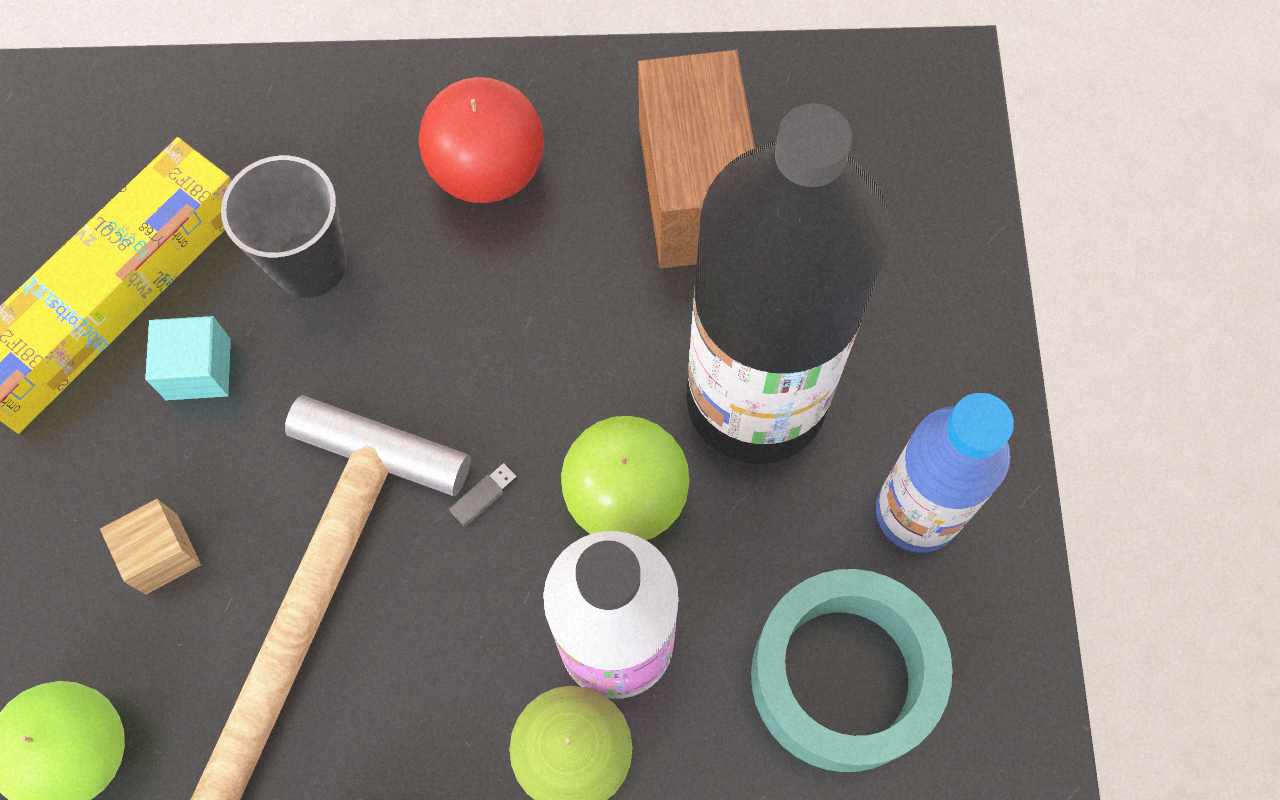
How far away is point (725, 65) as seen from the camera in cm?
83.0

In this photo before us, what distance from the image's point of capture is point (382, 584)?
0.802 meters

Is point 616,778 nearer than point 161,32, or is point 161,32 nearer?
point 616,778

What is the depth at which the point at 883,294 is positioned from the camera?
86.5 centimetres

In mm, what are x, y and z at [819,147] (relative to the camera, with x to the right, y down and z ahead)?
(73, -102, 547)

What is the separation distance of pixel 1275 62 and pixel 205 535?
5.592 ft

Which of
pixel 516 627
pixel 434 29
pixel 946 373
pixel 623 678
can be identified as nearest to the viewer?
pixel 623 678

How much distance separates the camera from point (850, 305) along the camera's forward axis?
620 mm

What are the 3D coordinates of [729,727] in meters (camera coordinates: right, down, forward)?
(0.051, 0.188, 0.773)

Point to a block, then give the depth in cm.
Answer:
(150, 547), 77.4 cm

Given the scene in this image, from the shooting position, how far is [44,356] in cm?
80.8

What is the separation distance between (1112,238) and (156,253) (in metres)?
1.373

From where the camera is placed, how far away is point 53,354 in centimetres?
81.4

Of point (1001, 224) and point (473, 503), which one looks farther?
point (1001, 224)

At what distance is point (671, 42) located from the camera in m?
0.930

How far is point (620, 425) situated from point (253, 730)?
26.6cm

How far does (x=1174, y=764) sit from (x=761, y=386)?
45.09 inches

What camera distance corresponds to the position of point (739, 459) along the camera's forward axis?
82.3cm
